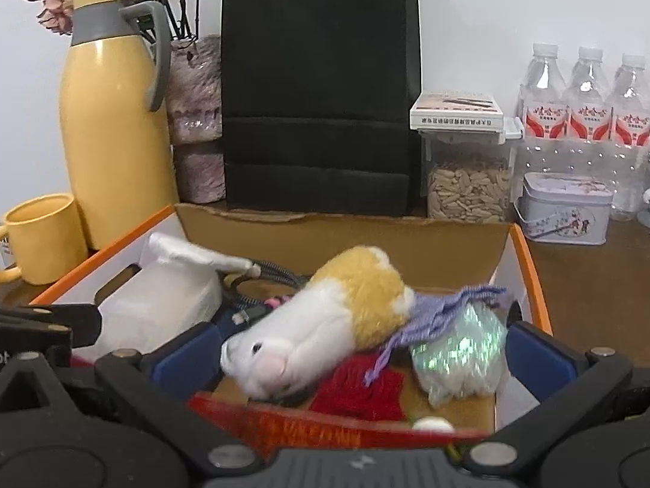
Q1. 0.03 meters wide hole, the plush toy pass or not
Format: JSON
A1. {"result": false}

Q2. What's nearer the camera in this picture, the shiny pouch or the seed jar? Format: JSON
A2. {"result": "shiny pouch"}

Q3. From the camera's point of view, is the tin or the purple knitted cloth farther away? Format: JSON
A3. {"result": "tin"}

